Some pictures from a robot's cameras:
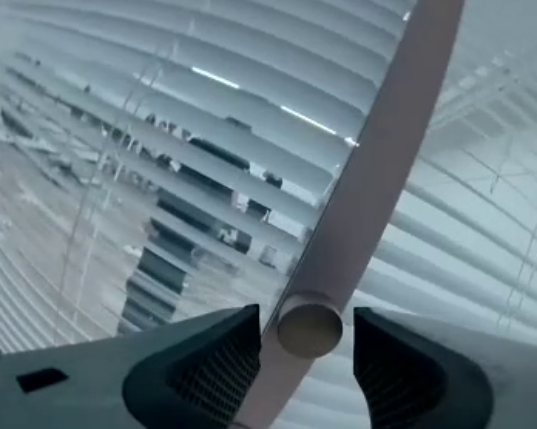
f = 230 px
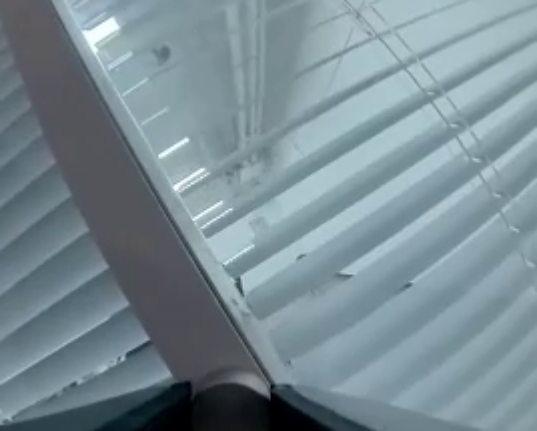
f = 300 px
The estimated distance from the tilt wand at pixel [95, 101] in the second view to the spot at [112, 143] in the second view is 1 inch.
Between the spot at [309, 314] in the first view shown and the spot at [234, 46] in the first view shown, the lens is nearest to the spot at [309, 314] in the first view shown.
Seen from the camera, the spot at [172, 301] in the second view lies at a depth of 4 inches.
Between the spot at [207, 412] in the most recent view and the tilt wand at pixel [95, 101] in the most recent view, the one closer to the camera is the spot at [207, 412] in the most recent view.
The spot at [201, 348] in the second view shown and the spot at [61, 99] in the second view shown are 5 inches apart.
